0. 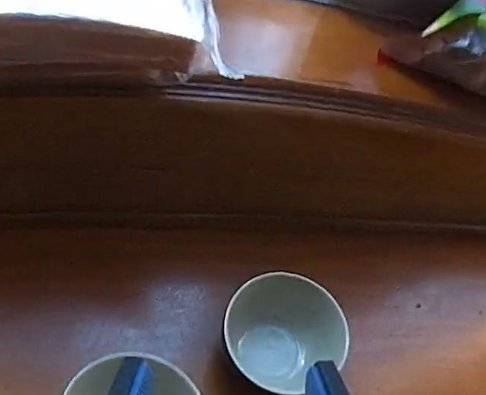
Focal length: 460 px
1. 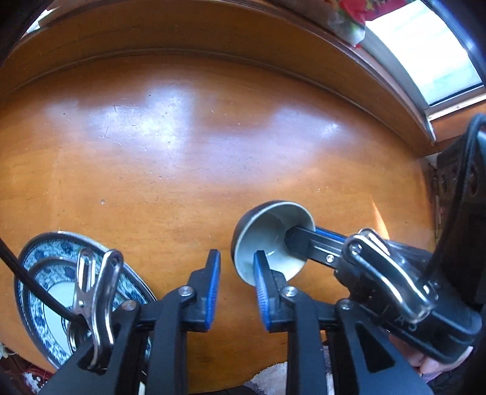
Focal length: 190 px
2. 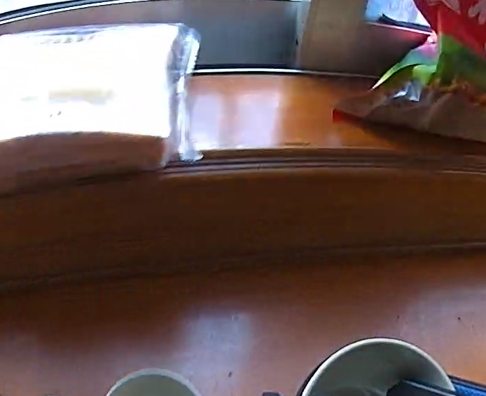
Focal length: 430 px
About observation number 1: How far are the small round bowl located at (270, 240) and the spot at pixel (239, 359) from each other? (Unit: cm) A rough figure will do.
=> About 12 cm.
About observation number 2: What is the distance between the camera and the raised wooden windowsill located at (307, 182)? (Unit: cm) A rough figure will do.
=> About 26 cm.
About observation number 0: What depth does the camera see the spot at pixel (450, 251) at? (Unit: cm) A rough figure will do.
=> About 30 cm.
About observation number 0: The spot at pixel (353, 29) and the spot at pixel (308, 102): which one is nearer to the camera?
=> The spot at pixel (308, 102).
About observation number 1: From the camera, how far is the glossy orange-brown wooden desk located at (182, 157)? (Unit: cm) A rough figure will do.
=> About 14 cm.
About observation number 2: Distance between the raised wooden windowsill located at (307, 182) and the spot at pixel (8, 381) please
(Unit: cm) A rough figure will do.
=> About 23 cm.
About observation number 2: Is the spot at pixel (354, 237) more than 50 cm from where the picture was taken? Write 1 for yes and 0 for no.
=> 0
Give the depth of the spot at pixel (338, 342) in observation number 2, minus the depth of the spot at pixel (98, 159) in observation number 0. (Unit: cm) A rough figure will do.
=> 6 cm.
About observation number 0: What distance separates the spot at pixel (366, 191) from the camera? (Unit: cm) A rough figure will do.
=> About 26 cm.
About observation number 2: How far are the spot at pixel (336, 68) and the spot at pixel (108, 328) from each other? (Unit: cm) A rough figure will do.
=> About 25 cm.
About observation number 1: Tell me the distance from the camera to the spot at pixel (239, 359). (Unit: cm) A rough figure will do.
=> About 13 cm.
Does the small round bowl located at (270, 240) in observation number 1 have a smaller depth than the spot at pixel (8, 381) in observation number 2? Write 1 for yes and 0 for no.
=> 1
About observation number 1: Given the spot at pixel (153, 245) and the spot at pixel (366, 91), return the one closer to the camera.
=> The spot at pixel (153, 245).
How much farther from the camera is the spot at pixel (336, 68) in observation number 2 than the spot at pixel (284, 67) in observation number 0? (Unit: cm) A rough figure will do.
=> 11 cm.
